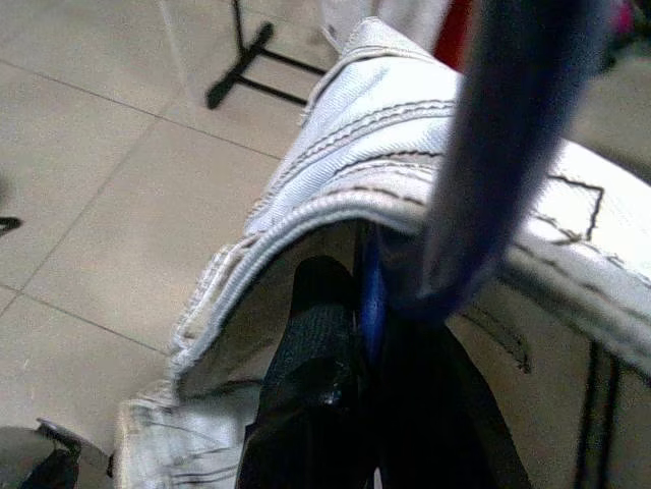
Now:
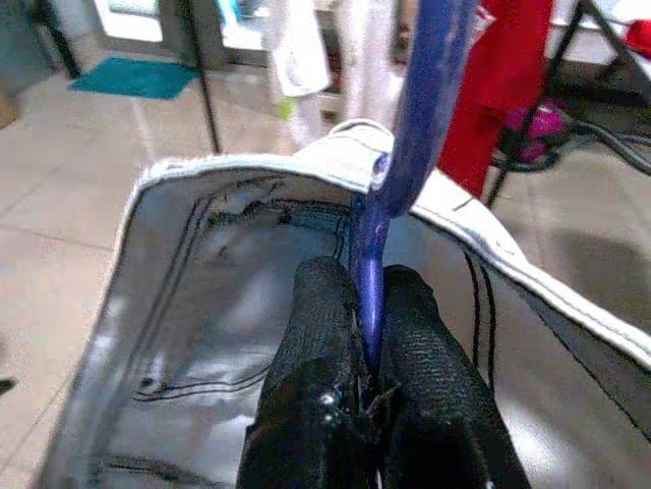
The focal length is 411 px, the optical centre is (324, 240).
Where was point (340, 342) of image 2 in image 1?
on the gripper
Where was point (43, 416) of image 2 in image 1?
[51, 255]
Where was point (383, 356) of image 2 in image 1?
on the gripper
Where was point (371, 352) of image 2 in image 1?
on the gripper
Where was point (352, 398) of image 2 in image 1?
on the gripper
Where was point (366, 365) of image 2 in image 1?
on the gripper
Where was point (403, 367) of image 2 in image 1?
on the gripper
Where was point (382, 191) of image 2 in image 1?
on the gripper
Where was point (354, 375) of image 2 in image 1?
on the gripper
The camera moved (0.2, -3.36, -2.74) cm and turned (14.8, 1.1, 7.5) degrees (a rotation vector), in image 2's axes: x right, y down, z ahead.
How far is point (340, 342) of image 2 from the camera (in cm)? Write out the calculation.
In image 1: it moves with the camera, so can't triangulate
Depth by eye ≈ 6.4 cm
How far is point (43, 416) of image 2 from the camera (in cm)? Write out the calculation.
In image 1: (51, 255)
Lens distortion: small
Corrected for the turn = (51, 255) rotated by (-14.8, -1.1, -7.5) degrees = (35, 405)
Disparity in y = 405 − 416 = -11 px
Pixels from centre = 405 − 240 = 165 px
Depth = (focal length × move down − pixels from centre × move ahead) ÷ disparity = (411 × (-3.36) − 165 × (-2.74)) ÷ (-11) = (-1380.96 − (-452.1)) ÷ (-11) = -928.86 ÷ (-11) = 84.4 cm
